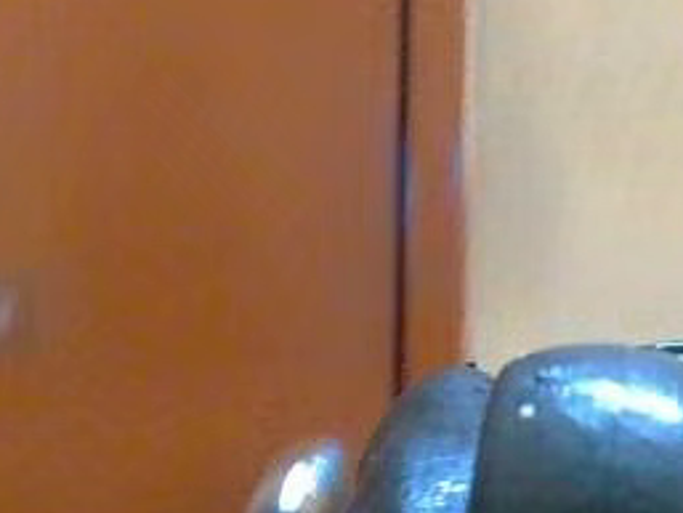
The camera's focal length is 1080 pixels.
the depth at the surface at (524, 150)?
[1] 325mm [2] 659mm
[2] 659mm
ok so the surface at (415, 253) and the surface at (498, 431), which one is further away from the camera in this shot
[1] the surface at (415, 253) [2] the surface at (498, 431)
[1] the surface at (415, 253)
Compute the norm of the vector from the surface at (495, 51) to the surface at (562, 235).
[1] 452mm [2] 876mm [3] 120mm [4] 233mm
[3] 120mm
